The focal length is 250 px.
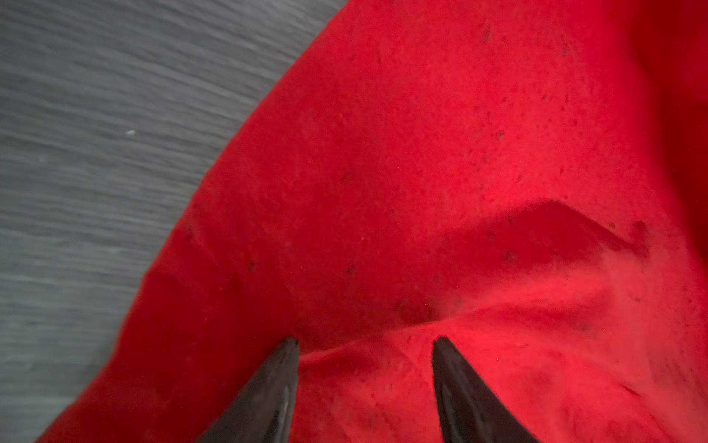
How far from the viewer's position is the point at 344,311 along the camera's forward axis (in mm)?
99

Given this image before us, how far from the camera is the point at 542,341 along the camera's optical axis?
117 millimetres

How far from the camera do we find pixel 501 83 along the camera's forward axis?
0.325ft

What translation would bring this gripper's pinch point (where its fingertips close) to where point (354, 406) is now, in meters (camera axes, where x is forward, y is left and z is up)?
(0.011, 0.002, -0.026)

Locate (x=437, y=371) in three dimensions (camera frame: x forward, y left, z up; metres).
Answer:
(0.088, -0.027, -0.053)

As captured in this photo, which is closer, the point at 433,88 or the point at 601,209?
the point at 433,88

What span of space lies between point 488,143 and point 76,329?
0.510 feet

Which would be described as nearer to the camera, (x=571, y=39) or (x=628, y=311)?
(x=571, y=39)

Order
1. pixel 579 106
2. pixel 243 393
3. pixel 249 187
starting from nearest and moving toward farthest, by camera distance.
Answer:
pixel 243 393 → pixel 249 187 → pixel 579 106

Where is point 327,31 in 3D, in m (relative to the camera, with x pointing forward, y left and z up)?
(0.087, 0.012, 0.059)

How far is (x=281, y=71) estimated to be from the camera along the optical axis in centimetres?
8.4

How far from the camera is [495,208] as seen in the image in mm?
106

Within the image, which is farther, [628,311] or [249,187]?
[628,311]

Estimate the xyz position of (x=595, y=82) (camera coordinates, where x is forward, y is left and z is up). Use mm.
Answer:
(108, -103, 53)

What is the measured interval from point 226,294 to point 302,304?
0.027 meters

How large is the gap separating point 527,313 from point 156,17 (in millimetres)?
174

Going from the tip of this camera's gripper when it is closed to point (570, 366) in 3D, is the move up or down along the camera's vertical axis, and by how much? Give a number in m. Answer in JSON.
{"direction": "down", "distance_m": 0.020}

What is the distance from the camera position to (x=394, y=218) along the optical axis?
100mm

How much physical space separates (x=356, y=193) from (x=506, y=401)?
0.117 m

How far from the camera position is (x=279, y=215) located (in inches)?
3.54

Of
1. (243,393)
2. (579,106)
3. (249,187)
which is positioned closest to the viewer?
(243,393)

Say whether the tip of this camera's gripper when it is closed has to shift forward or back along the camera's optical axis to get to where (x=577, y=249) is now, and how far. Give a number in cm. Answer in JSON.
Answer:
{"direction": "forward", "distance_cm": 1.9}

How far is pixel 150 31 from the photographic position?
72 millimetres

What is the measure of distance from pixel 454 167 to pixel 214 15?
95mm

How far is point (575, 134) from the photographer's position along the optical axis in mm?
110

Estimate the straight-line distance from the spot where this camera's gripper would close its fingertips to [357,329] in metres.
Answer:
0.010

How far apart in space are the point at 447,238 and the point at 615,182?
0.089m
